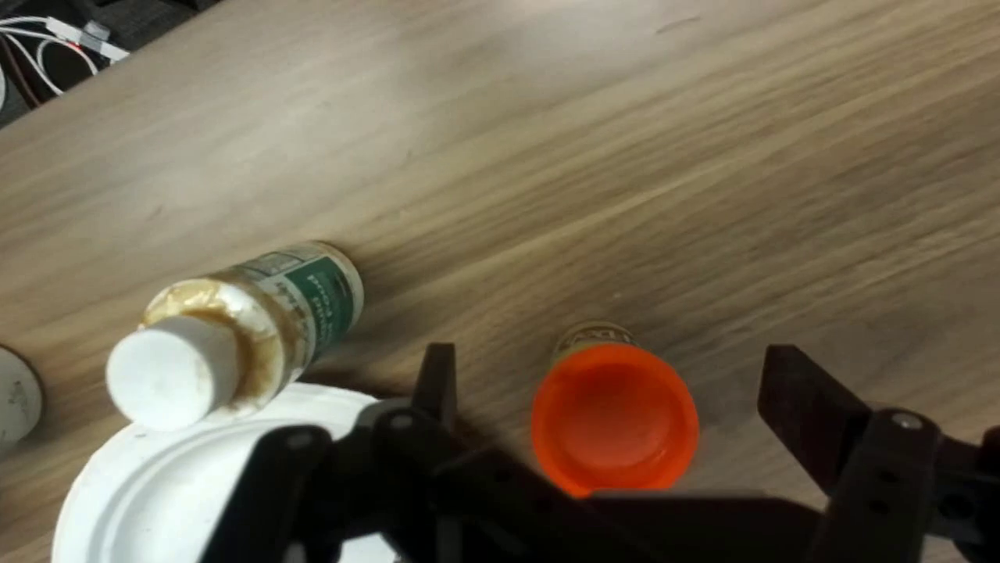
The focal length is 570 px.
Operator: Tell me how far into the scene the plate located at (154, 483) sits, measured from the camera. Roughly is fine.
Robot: 24 cm
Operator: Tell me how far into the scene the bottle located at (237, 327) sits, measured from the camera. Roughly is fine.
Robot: 15 cm
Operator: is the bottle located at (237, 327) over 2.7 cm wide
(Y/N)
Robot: Y
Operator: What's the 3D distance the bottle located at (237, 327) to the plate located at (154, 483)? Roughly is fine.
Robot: 14 cm
